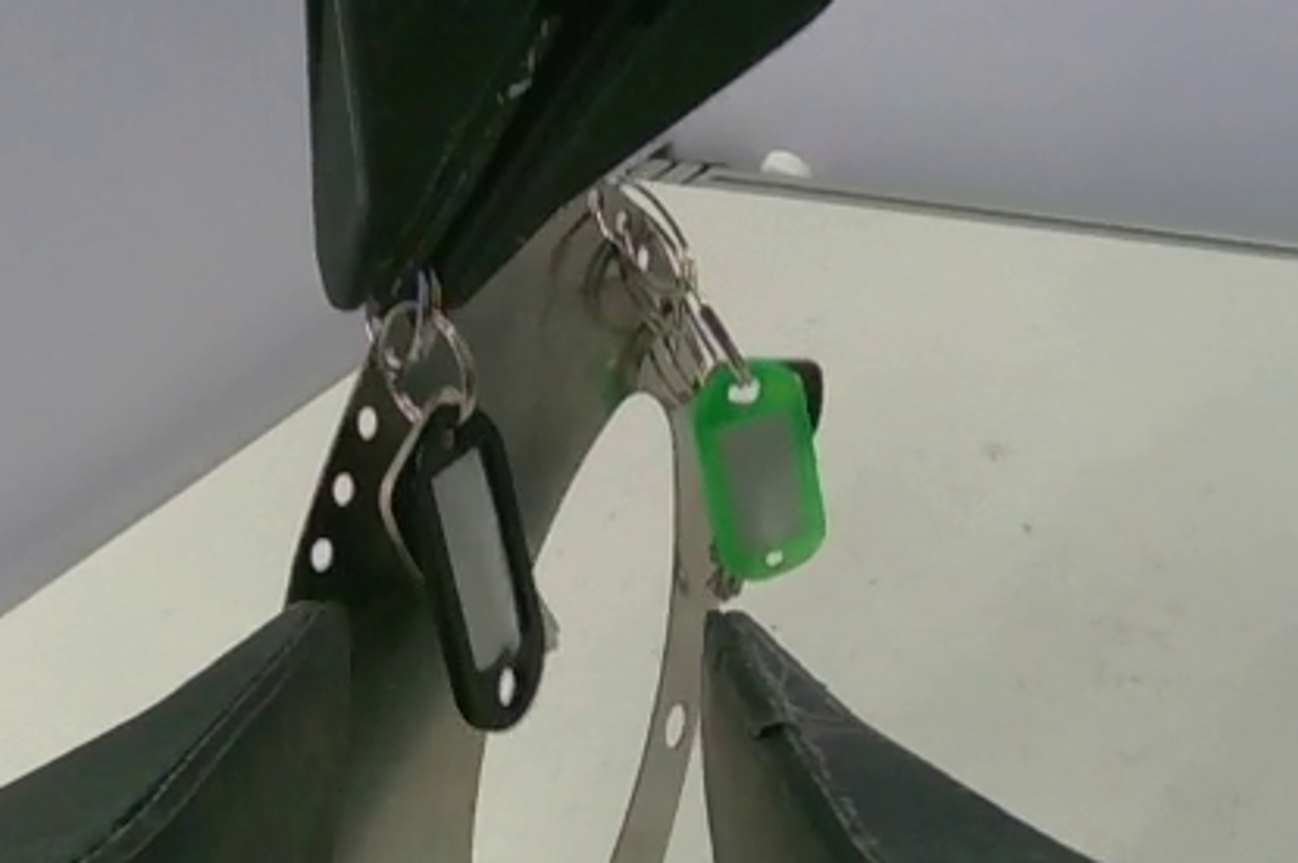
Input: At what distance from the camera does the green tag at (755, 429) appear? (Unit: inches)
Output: Maybe 8.7 inches.
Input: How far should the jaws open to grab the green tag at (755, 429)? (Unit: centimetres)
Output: That'd be about 2.0 centimetres.
